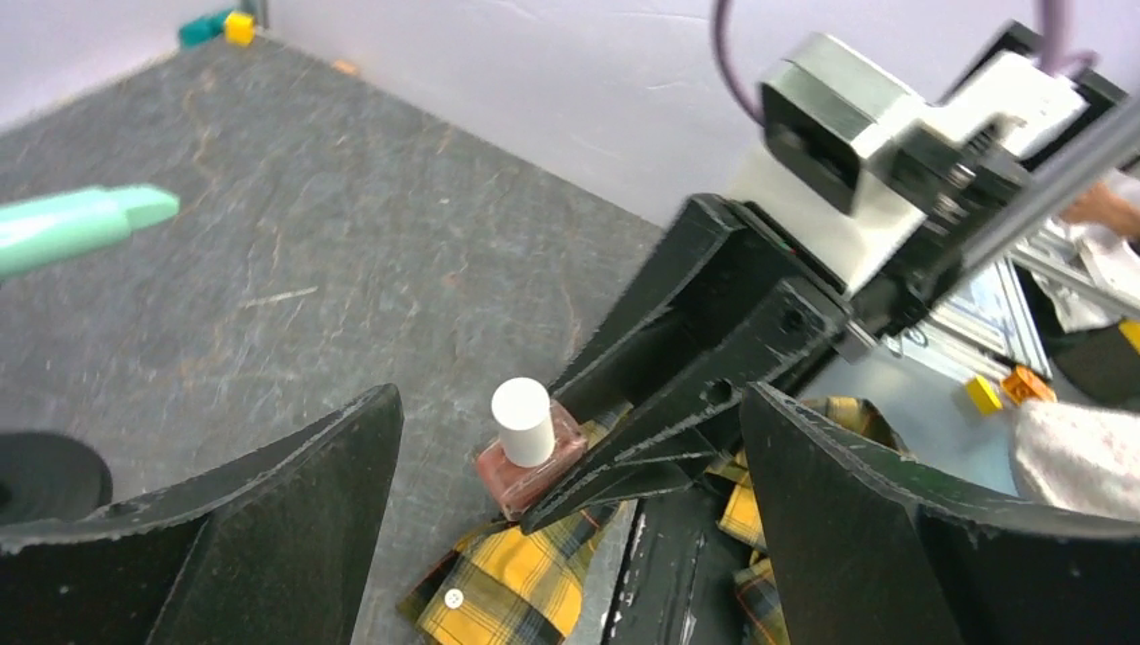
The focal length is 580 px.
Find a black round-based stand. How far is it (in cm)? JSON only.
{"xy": [53, 470], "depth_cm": 39.3}
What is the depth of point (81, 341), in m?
0.465
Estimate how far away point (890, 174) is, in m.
0.170
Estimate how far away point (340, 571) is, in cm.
10.9
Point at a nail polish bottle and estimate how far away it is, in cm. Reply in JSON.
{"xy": [528, 457], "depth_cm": 17.2}
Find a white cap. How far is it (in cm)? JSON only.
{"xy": [520, 399], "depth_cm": 15.8}
